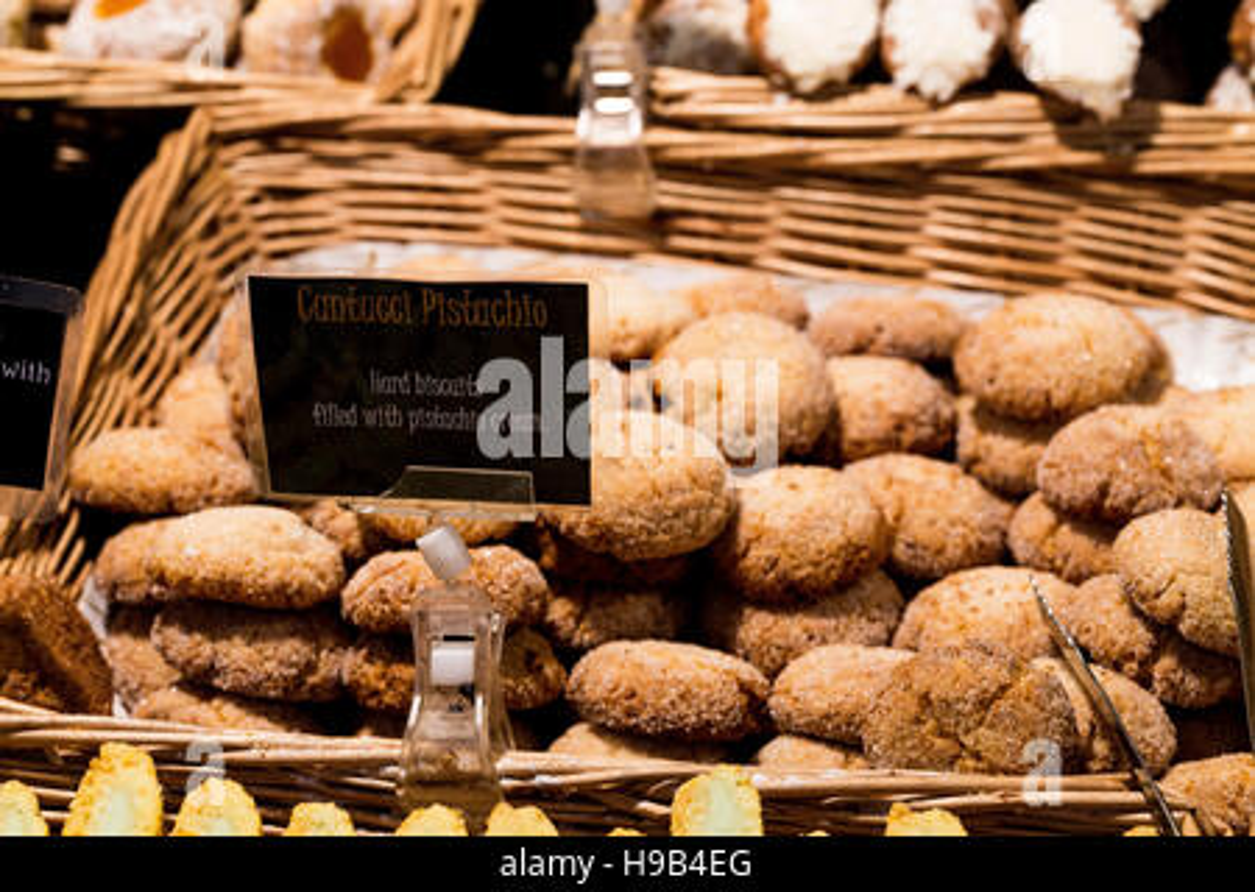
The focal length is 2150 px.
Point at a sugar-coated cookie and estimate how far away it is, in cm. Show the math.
Location: (971, 714)
Opposite edges: (868, 714), (1075, 717)
Size in the image = sqrt((1075 - 868)^2 + (717 - 714)^2) = 207 px
True size: about 5.2 cm
Depth = focal length * true size / size in the image = 2150 * 5.2 / 207 = 54.0 cm
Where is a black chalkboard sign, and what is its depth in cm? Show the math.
Location: (422, 388)
Opposite edges: (257, 377), (587, 402)
Size in the image = sqrt((587 - 257)^2 + (402 - 377)^2) = 331 px
True size: about 8.5 cm
Depth = focal length * true size / size in the image = 2150 * 8.5 / 331 = 55.2 cm
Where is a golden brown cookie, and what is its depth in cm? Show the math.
Location: (397, 673)
Opposite edges: (344, 673), (564, 673)
Size in the image = 564 - 344 = 220 px
True size: about 6.1 cm
Depth = focal length * true size / size in the image = 2150 * 6.1 / 220 = 59.6 cm
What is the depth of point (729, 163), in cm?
76.6
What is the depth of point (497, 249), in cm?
79.6
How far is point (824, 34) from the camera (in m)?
0.751
